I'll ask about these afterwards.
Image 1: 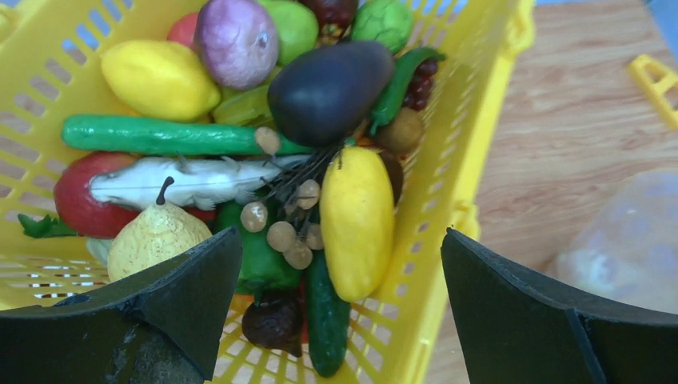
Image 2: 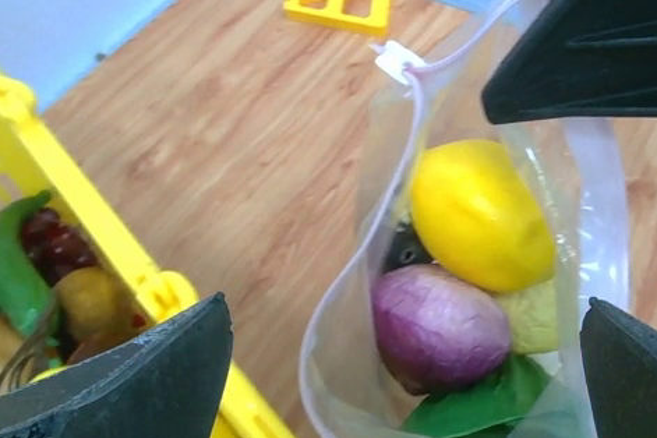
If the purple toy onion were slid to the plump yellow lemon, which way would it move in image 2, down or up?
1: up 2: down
1
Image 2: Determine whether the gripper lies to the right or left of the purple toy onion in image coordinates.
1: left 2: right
1
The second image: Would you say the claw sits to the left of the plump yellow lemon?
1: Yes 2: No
1
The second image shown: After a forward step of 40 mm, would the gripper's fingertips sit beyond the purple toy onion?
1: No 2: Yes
1
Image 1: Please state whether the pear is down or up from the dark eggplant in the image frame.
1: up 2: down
2
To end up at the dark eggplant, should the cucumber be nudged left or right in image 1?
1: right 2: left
1
